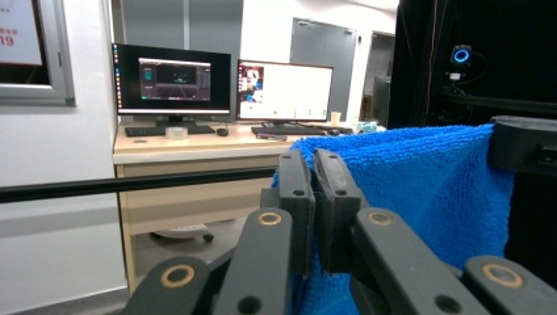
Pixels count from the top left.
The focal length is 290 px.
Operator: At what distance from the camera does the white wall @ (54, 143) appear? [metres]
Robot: 1.024
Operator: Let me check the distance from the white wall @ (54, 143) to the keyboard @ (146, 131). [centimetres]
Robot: 38.8
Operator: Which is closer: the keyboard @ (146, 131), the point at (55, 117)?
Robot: point at (55, 117)
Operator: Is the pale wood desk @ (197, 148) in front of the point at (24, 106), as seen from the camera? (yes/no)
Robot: No
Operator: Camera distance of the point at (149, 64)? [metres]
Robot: 1.452
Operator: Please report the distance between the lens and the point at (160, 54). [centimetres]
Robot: 146.5
